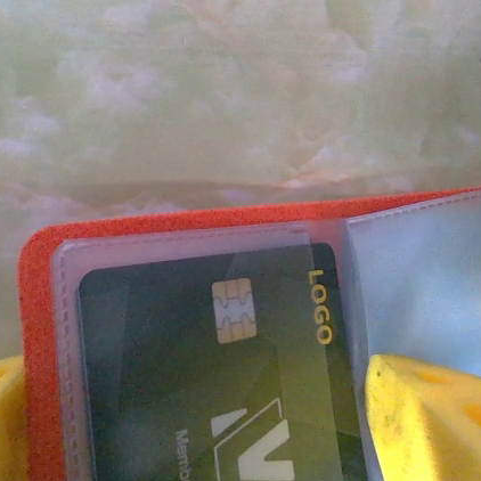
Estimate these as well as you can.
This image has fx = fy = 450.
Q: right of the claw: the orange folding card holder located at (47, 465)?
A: No.
